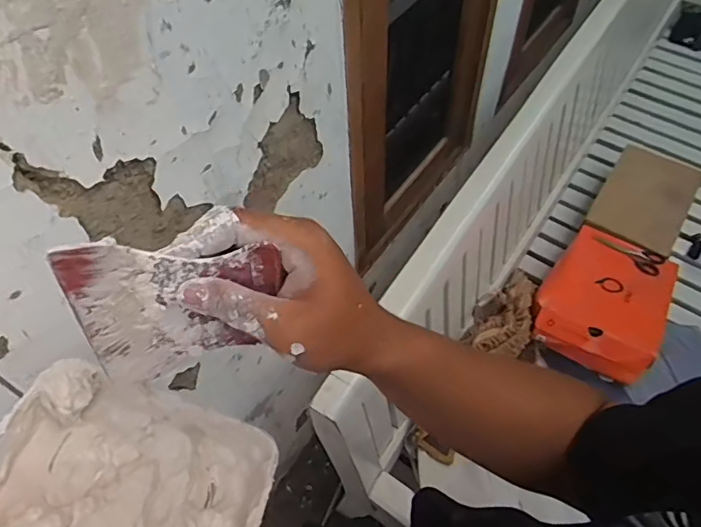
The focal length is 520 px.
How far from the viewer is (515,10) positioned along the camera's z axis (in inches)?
45.33

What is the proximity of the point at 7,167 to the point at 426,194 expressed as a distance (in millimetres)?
970

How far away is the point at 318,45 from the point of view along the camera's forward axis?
0.597 m

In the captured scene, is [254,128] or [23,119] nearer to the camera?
[23,119]

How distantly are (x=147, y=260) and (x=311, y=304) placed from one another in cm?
8.4

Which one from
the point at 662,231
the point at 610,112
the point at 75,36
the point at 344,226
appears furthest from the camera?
the point at 610,112

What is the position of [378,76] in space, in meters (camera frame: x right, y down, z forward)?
(0.041, -0.274, 0.768)

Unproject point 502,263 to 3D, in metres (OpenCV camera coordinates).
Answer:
(0.335, 0.001, 1.155)

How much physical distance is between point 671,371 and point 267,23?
1.084 m

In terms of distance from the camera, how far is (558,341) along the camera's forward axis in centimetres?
105.8

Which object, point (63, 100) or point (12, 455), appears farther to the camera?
point (63, 100)

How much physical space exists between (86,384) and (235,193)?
0.302 m

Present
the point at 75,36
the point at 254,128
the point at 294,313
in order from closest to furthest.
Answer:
1. the point at 294,313
2. the point at 75,36
3. the point at 254,128

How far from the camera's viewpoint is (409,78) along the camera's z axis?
1.550 metres

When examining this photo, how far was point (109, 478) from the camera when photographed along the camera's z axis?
0.356m

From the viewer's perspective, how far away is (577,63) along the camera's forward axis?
1.108 meters

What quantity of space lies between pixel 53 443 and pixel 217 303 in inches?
7.33

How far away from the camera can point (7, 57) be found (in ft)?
1.100

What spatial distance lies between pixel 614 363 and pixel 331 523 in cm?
83.7

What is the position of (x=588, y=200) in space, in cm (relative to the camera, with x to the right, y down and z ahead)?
(65.6, -17.3, 144.4)

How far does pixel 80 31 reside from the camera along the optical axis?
36.5cm

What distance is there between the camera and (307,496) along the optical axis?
1.415 metres

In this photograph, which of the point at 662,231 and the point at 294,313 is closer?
the point at 294,313
